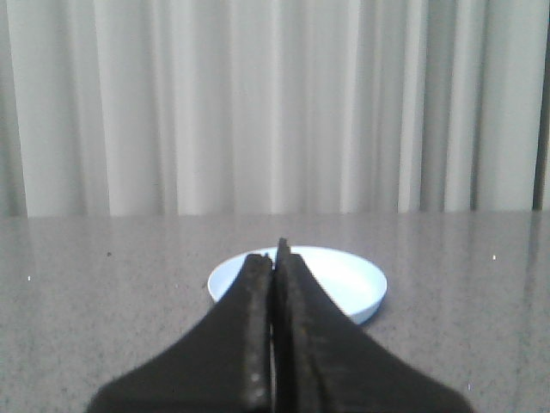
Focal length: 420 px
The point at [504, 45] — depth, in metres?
0.747m
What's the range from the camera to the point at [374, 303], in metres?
0.381m
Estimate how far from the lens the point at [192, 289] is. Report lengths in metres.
0.464m
